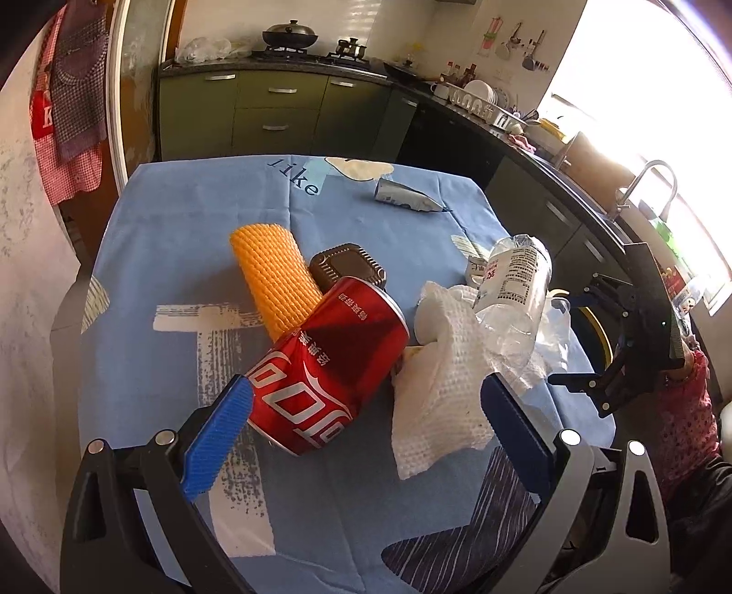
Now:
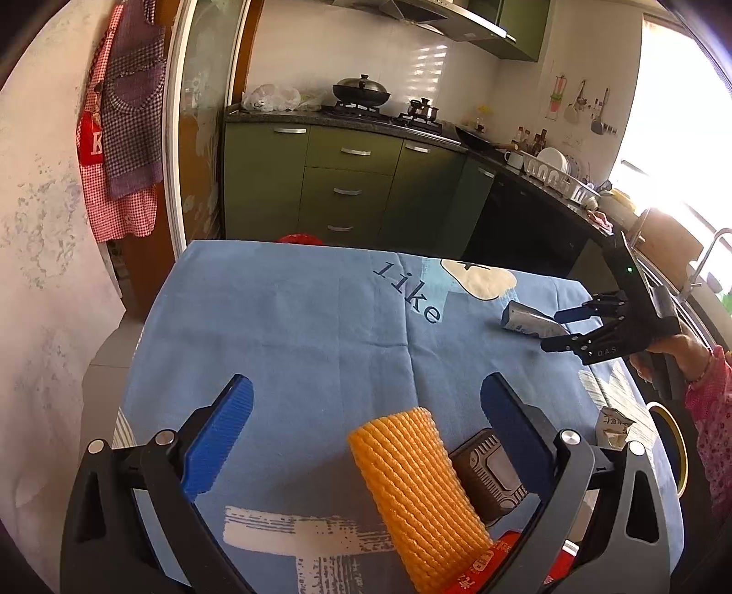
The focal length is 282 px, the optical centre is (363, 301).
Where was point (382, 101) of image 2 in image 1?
[309, 43]
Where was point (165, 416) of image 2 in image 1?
[123, 265]
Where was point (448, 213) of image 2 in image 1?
[375, 141]
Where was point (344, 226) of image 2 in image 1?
hidden
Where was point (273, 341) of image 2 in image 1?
[194, 210]
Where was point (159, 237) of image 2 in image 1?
[105, 191]
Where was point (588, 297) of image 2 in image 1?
[477, 189]
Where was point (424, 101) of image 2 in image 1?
[352, 40]
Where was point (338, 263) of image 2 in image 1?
[243, 163]
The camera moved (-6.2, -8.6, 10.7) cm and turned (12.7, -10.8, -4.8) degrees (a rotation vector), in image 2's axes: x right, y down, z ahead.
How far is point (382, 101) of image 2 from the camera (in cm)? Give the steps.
Same point in image 1: (309, 43)
Lens distortion: too large to triangulate
Estimated depth ~ 124.5 cm
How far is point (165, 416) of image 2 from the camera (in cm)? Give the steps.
Same point in image 1: (123, 265)
Lens distortion: too large to triangulate
Estimated depth ~ 15.1 cm
